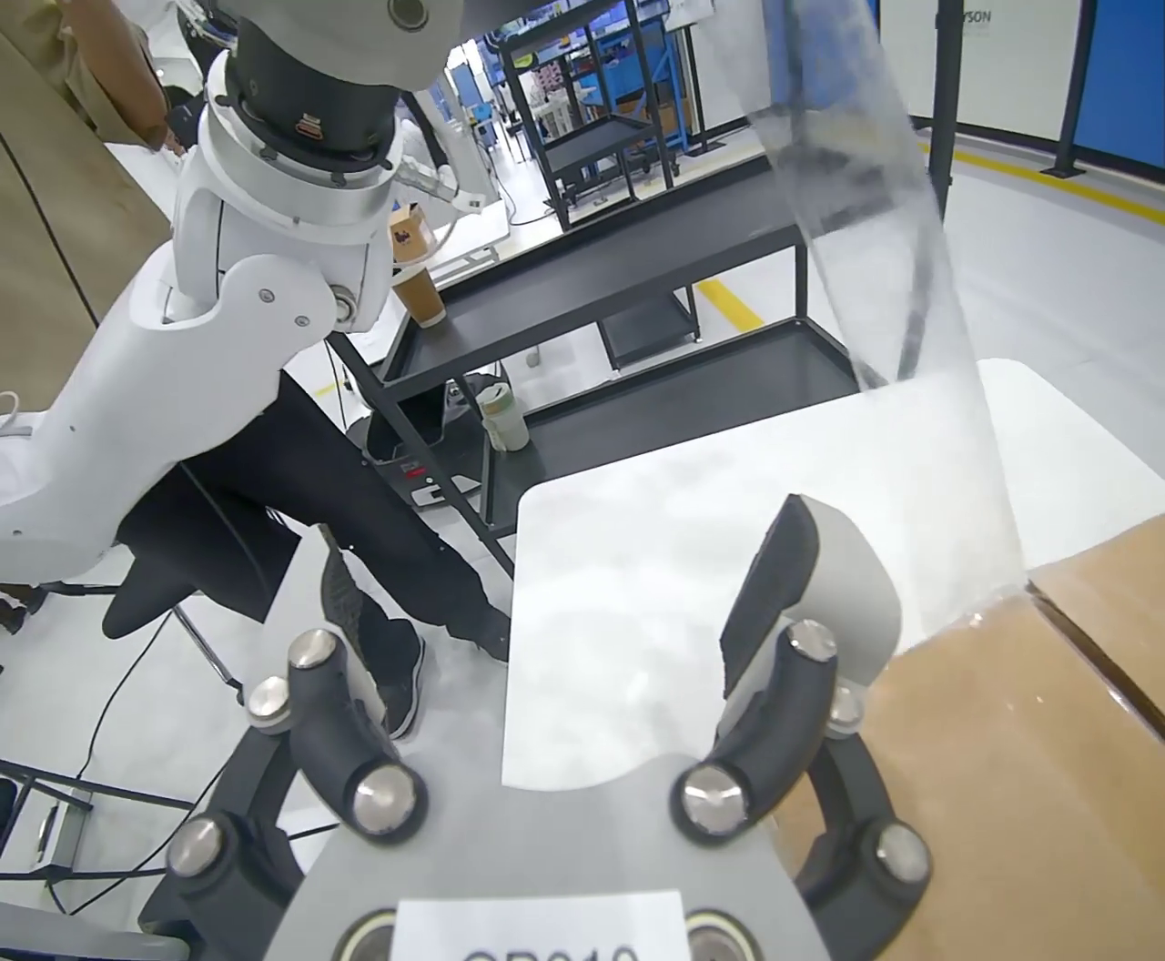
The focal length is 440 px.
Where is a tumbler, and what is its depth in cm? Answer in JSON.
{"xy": [504, 419], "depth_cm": 84.5}
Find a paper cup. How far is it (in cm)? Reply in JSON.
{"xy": [418, 290], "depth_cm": 66.8}
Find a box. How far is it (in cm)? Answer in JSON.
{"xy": [1000, 726], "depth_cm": 14.4}
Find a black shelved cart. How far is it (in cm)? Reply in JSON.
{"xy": [619, 273], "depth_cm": 59.6}
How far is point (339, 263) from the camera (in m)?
0.223
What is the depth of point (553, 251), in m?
0.731
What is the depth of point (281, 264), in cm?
20.8
